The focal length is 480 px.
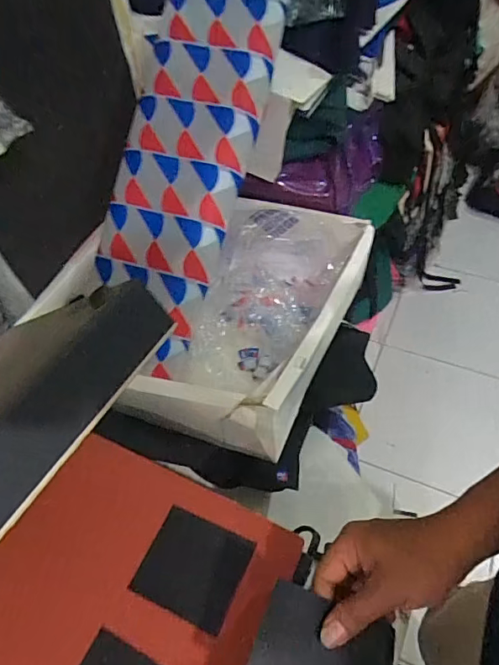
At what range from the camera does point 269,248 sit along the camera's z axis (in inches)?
32.82

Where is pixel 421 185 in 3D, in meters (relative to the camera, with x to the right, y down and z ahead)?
(0.499, -0.428, 1.398)

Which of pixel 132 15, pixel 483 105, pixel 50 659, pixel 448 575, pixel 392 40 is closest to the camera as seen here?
pixel 448 575

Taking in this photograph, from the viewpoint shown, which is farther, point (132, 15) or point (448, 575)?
point (132, 15)

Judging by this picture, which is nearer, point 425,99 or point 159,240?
point 159,240

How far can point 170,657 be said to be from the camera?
17.10 inches

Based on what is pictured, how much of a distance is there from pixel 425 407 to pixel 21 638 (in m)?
1.189

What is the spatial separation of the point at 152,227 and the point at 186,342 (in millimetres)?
172

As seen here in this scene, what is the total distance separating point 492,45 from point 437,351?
1078 mm

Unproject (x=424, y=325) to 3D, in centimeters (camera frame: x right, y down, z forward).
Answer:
(58.5, -2.4, 160.8)

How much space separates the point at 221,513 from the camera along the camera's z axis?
507 mm

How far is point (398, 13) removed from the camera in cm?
91.4

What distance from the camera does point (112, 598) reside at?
18.06 inches

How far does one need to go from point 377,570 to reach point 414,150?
1216mm

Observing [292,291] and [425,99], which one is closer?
[292,291]

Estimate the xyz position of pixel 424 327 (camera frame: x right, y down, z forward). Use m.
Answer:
(0.582, -0.015, 1.600)

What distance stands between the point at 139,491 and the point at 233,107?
0.515m

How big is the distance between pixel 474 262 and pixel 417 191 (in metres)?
0.453

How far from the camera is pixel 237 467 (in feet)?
2.276

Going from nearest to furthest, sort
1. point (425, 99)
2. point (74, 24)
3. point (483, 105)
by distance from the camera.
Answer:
point (74, 24), point (425, 99), point (483, 105)

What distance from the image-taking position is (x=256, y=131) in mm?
711

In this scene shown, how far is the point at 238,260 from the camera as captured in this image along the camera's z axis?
0.816 m

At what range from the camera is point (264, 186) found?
830 millimetres
